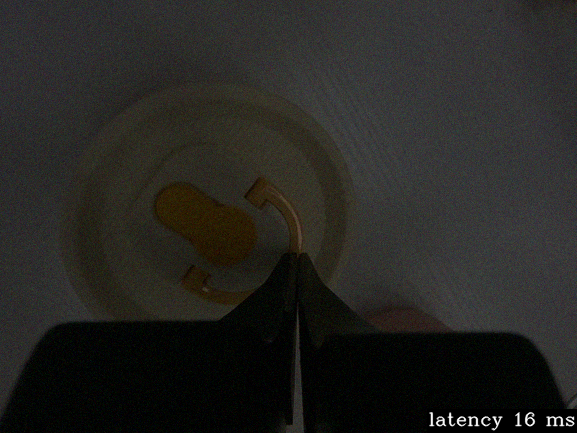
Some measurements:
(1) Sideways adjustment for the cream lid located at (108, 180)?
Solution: left 6.5 centimeters
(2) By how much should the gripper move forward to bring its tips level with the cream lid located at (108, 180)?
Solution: 0.5 centimeters
